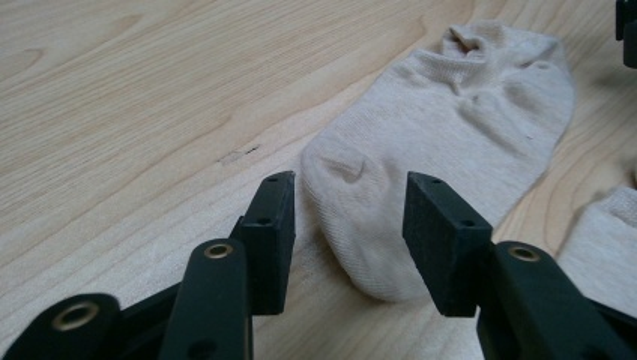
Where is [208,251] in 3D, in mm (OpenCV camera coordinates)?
(-23, 15, 69)

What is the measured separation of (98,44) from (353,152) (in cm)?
14.4

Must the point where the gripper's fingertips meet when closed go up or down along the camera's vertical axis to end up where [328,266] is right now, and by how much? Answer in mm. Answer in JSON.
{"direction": "down", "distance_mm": 23}

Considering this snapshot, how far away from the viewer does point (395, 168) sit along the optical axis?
0.427 feet

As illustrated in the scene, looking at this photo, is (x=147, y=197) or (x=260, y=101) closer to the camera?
(x=147, y=197)

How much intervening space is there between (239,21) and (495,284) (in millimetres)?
181

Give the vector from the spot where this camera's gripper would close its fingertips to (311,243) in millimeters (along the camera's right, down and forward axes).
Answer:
(-12, 16, 5)

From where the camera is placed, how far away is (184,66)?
0.162m

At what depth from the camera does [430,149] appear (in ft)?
0.477

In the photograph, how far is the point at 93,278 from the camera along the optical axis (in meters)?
0.107

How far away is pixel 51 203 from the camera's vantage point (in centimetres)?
12.0

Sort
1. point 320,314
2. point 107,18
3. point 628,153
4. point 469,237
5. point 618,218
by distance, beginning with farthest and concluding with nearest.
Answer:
1. point 107,18
2. point 628,153
3. point 618,218
4. point 320,314
5. point 469,237

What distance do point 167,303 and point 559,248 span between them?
0.136 m

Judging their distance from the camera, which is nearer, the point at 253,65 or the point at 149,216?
the point at 149,216

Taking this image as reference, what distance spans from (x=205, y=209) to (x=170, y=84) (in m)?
0.071

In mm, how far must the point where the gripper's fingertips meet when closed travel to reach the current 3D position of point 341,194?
12

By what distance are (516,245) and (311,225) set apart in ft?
0.229

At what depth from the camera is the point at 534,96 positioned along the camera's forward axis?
163 millimetres

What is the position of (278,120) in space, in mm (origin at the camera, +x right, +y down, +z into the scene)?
(-18, -27, 148)

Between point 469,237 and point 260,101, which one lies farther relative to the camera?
point 260,101

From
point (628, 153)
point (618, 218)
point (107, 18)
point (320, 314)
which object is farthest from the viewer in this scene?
point (107, 18)

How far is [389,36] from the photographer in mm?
186

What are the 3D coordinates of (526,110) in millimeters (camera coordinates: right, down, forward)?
(102, -35, 159)

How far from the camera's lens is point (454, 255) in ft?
0.230

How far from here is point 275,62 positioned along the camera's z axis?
168 mm

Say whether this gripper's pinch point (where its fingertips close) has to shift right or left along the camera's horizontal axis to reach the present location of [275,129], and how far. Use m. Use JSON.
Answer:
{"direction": "left", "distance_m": 0.029}

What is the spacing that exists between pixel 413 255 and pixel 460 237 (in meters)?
0.024
